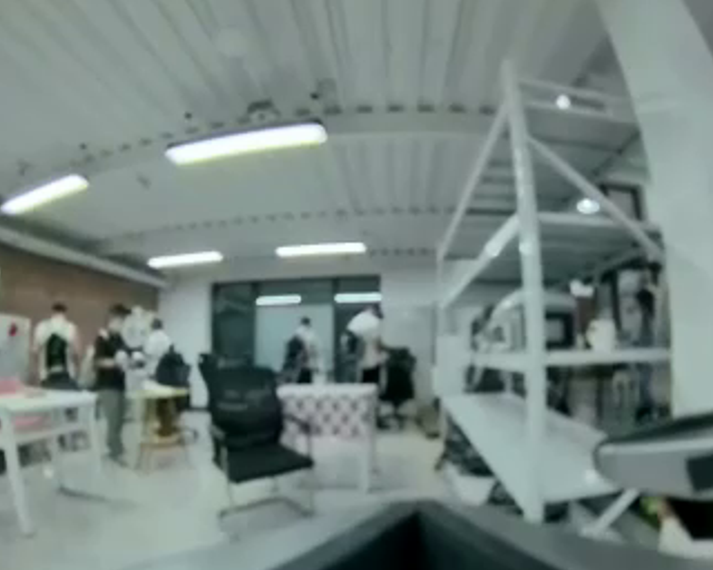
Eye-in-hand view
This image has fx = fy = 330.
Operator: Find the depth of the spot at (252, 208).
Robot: 430.8 centimeters
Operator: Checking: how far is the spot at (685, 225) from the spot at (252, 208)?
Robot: 432.9 centimeters
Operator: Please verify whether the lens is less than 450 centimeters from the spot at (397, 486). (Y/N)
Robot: Y
